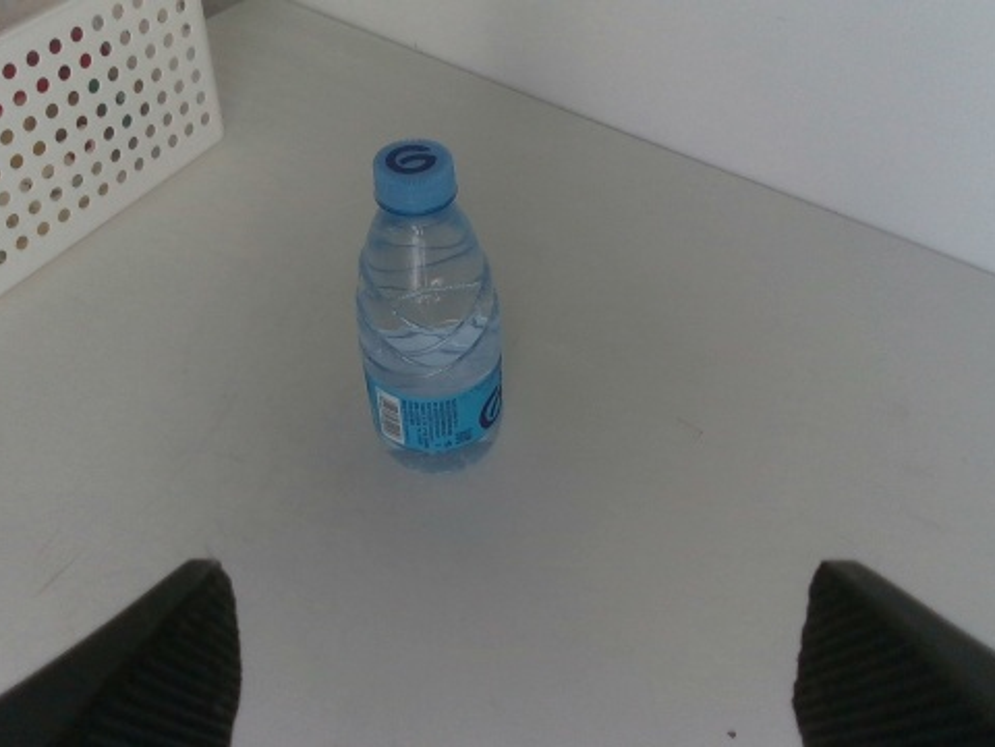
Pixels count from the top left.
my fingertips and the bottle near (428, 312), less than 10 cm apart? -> nope
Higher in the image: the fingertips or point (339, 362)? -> point (339, 362)
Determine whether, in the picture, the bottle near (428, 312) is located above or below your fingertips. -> above
